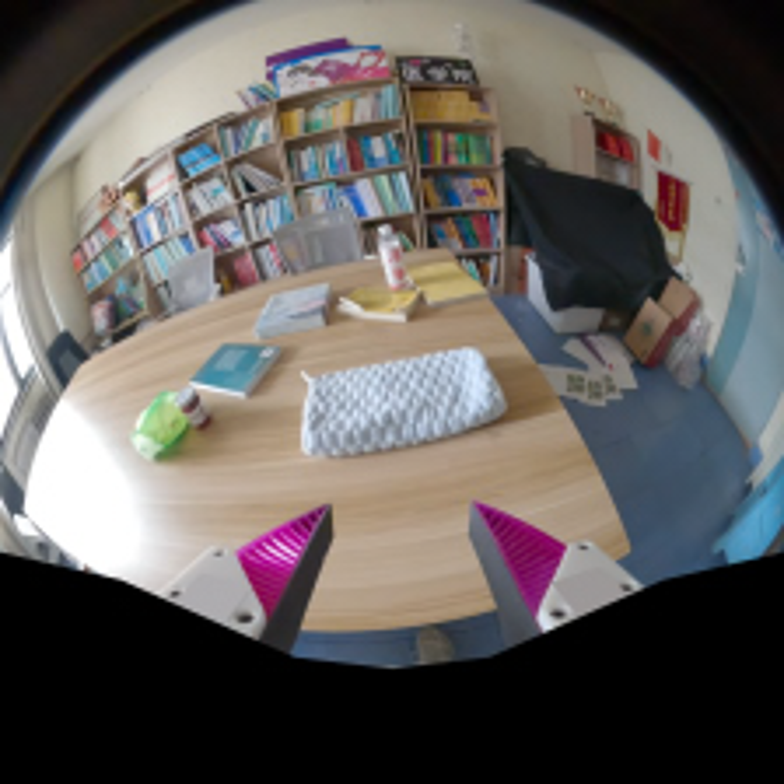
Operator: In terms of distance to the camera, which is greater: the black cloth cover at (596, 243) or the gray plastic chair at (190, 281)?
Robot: gray plastic chair
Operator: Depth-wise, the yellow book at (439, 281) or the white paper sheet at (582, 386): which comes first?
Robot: yellow book
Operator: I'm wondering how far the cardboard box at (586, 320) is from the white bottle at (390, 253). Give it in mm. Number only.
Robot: 1601
